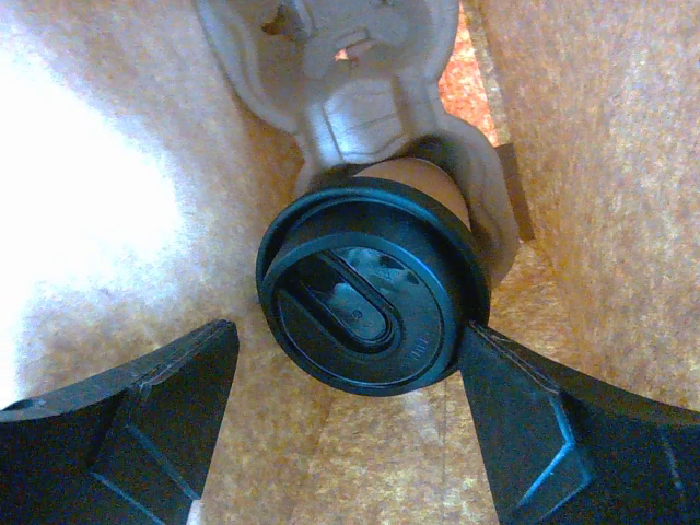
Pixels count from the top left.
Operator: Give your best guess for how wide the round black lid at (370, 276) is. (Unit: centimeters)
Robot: approximately 7.2cm
